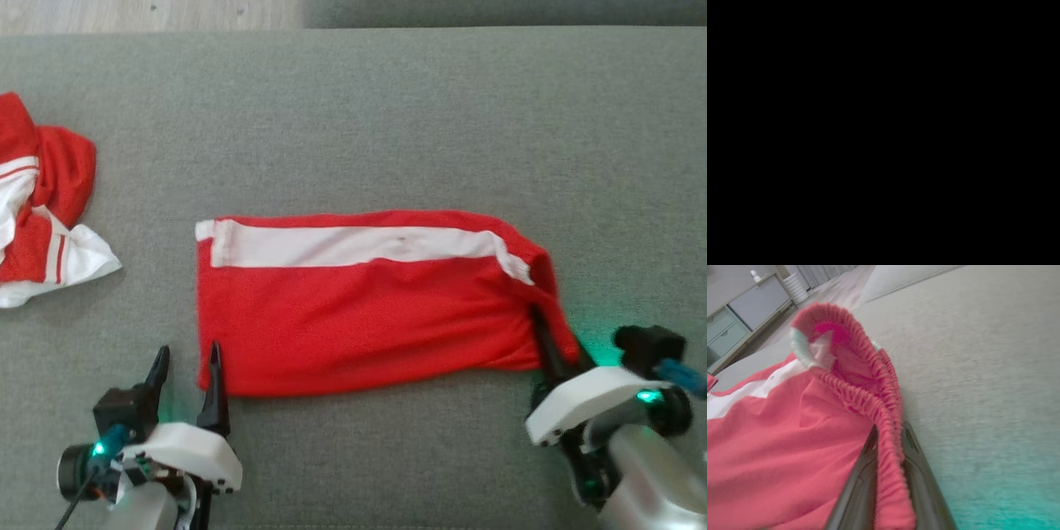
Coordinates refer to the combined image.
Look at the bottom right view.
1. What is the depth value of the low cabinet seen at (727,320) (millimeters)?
About 1853 mm.
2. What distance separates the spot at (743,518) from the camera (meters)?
About 0.102 m.
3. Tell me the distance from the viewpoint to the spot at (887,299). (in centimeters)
About 26.5 cm.
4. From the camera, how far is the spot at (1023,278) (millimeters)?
About 158 mm.
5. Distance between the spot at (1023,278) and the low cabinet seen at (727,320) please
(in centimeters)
About 247.1 cm.
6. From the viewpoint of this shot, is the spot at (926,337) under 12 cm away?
No.
